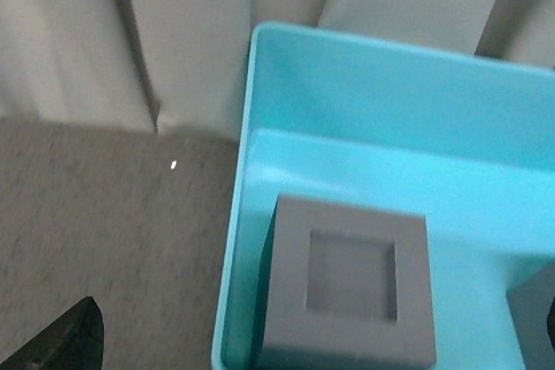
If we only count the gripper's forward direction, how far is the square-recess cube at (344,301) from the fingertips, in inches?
Around 5.7in forward.
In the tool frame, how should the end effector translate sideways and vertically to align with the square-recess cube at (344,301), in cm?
In the gripper's own frame, pointing the fingers straight at the square-recess cube at (344,301) calls for a shift of 3.1cm to the right and 11.6cm down.
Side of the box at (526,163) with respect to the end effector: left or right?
Pretty sure it's right.
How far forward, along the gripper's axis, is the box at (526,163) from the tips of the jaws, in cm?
About 33.4cm along the axis.
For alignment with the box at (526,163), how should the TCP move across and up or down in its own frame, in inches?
The sideways and vertical offset from the gripper's axis to the box at (526,163) is 8.3in to the right and 4.8in down.
